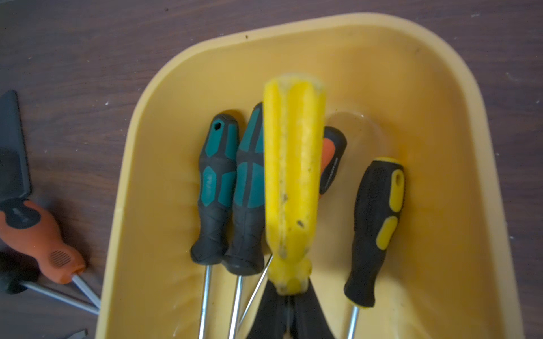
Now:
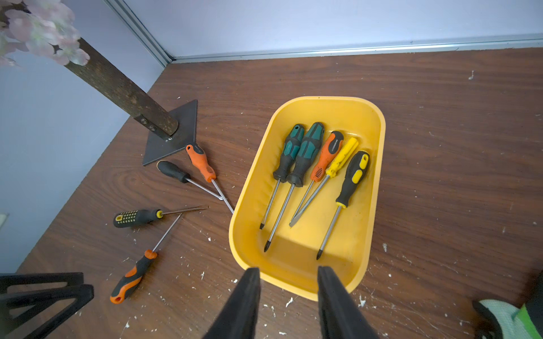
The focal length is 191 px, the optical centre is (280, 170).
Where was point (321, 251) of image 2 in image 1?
out of view
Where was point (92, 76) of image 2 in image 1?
out of view
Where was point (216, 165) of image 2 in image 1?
[83, 234]
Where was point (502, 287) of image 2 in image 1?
out of view
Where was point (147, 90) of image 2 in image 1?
out of view
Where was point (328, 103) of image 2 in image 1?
[277, 48]
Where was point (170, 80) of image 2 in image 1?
out of view
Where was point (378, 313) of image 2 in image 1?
out of view
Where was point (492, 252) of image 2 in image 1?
out of view
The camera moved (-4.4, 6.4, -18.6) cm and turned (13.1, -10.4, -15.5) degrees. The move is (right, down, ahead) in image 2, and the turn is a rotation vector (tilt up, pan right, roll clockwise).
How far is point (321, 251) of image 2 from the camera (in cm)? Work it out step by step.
Match in image 1: out of view, so can't triangulate
Estimated depth ≈ 25.6 cm
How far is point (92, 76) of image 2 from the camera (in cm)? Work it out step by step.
Match in image 1: out of view, so can't triangulate
Estimated depth ≈ 32.5 cm
